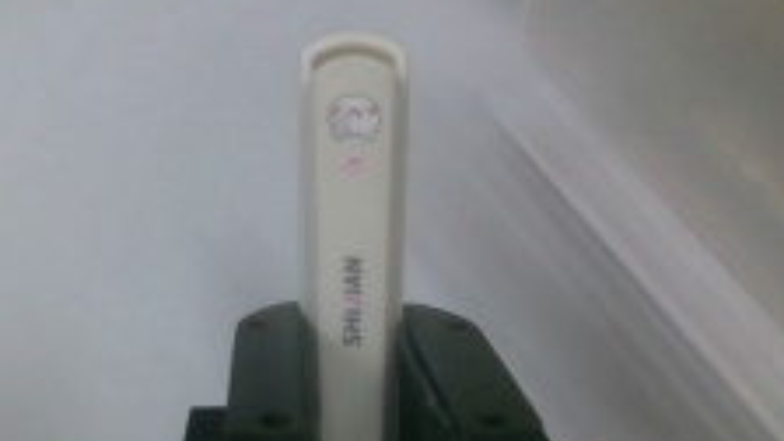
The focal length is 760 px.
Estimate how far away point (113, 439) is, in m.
0.169
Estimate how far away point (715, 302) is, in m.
0.162
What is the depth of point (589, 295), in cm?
16.7
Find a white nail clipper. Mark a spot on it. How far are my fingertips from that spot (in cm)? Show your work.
Where the fingertips would meet: at (342, 365), depth ≈ 11.2 cm
White nail clipper: at (351, 127), depth ≈ 8.3 cm
Ahead = object depth - fingertip depth = 8.3 - 11.2 = -2.9 cm
Right of the fingertips ≈ -0.1 cm
Down from the fingertips ≈ -2.8 cm
Distance = √(ahead² + right² + down²) = √((-2.9)² + (-0.1)² + (-2.8)²) = 4.0 cm
